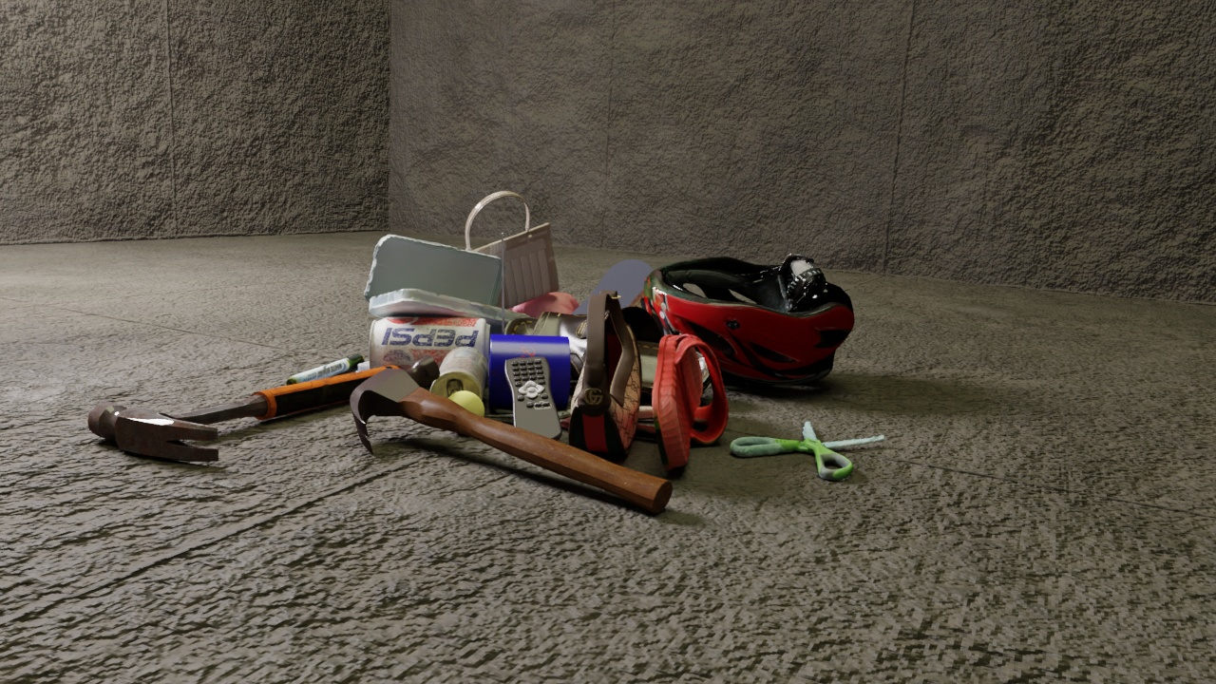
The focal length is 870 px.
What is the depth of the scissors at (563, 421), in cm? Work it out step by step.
Edges: (488, 413), (655, 422)
Real span parallel to the image plane ≈ 17.0 cm
Apparent span = sqrt((655 - 488)^2 + (422 - 413)^2) = 167 px
Depth = focal length * real span / apparent span = 870 * 17.0 / 167 = 88.6 cm
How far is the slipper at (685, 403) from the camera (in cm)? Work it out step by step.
Edges: (663, 336), (685, 466)
Real span parallel to the image plane ≈ 12.7 cm
Apparent span = sqrt((685 - 663)^2 + (466 - 336)^2) = 132 px
Depth = focal length * real span / apparent span = 870 * 12.7 / 132 = 83.7 cm
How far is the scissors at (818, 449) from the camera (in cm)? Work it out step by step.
Edges: (729, 448), (884, 436)
Real span parallel to the image plane ≈ 15.0 cm
Apparent span = sqrt((884 - 729)^2 + (448 - 436)^2) = 155 px
Depth = focal length * real span / apparent span = 870 * 15.0 / 155 = 84.2 cm
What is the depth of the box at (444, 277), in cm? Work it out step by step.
Edges: (366, 299), (525, 316)
Real span parallel to the image plane ≈ 20.3 cm
Apparent span = sqrt((525 - 366)^2 + (316 - 299)^2) = 160 px
Depth = focal length * real span / apparent span = 870 * 20.3 / 160 = 110.4 cm
